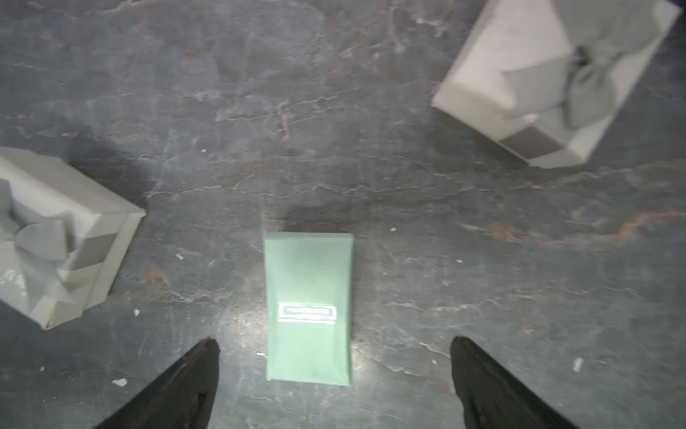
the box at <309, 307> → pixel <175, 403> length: 7.3 centimeters
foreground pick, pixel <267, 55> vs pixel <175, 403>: pixel <175, 403>
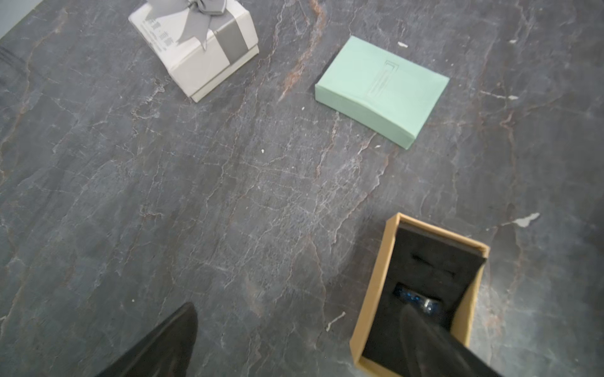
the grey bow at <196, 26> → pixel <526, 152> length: 25.3 centimeters
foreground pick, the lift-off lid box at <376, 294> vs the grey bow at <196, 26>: the lift-off lid box
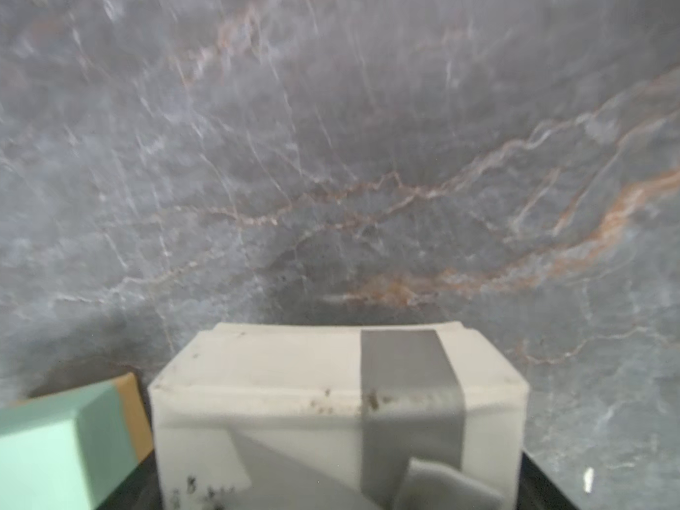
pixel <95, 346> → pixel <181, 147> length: 7.5 centimeters
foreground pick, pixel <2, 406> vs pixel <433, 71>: pixel <433, 71>
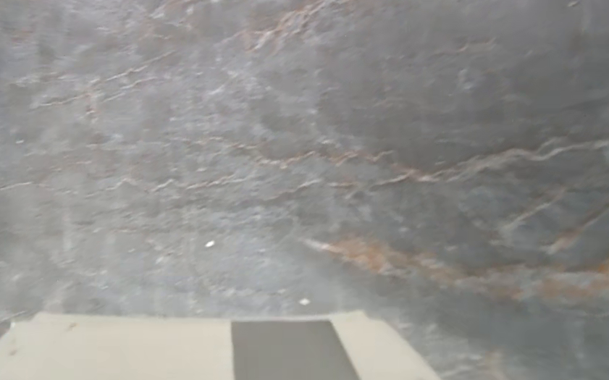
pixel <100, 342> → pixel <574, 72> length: 16.3 centimeters
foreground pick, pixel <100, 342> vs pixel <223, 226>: pixel <100, 342>
